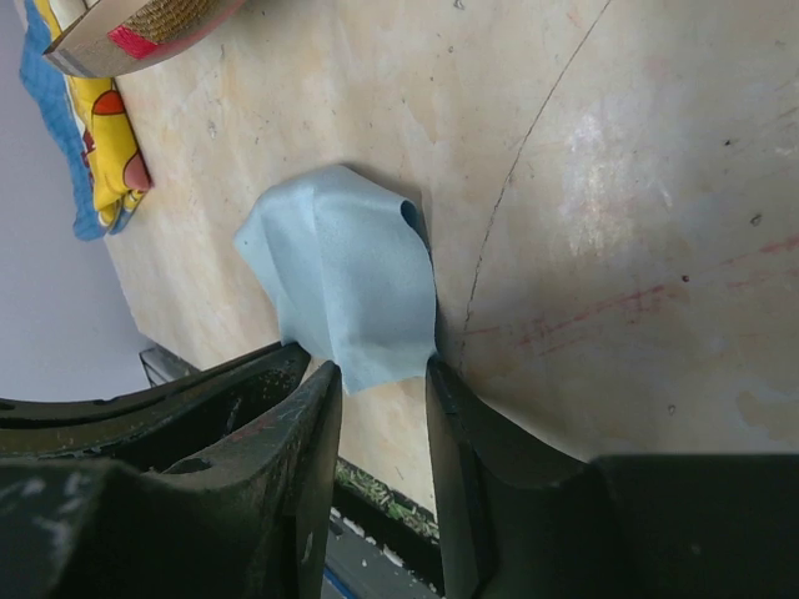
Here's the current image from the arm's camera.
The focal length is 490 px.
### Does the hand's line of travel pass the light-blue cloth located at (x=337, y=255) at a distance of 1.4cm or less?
no

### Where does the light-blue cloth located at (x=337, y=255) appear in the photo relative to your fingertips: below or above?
above

